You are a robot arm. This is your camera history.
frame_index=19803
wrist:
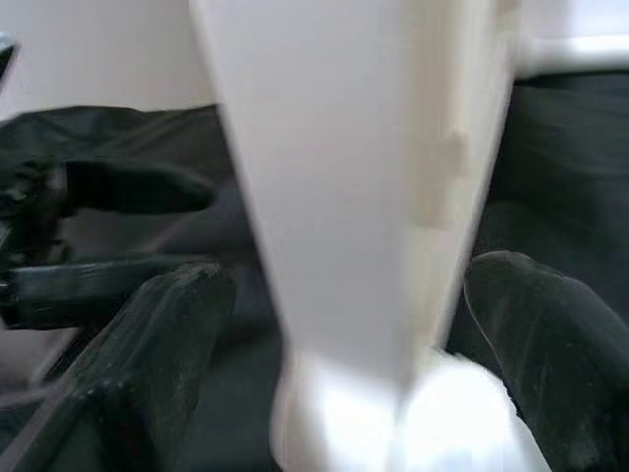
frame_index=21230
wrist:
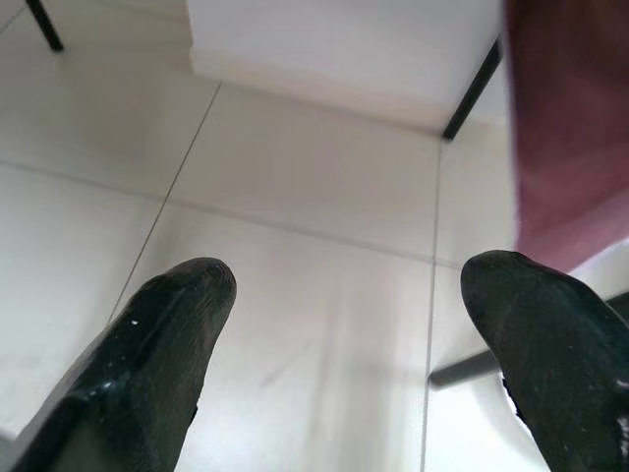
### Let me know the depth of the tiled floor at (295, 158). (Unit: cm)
90.1

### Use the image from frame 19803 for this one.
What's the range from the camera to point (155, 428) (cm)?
6.4

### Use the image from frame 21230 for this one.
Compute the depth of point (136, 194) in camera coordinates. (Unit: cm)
83.0

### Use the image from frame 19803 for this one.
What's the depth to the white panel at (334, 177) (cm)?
8.5

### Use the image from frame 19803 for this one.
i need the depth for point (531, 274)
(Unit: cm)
7.9

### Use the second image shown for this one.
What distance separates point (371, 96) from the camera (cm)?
94.3

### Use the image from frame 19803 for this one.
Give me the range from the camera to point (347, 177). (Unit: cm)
8.4

